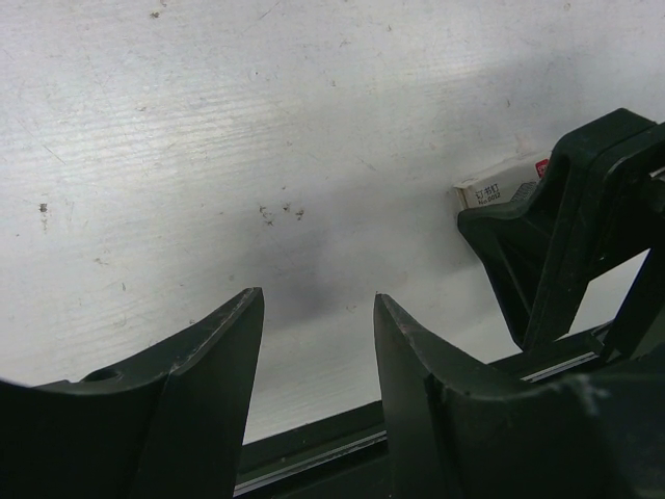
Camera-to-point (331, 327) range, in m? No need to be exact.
0.22 metres
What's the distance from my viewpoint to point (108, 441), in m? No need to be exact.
0.05 metres
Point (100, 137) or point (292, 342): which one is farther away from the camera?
Point (292, 342)
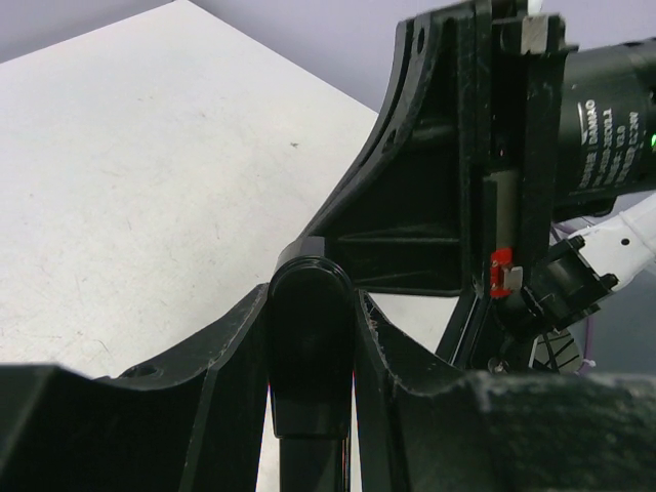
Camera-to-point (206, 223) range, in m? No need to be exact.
0.49 metres
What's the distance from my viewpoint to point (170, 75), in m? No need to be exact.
0.63 metres
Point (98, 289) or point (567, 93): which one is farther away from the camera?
Point (98, 289)
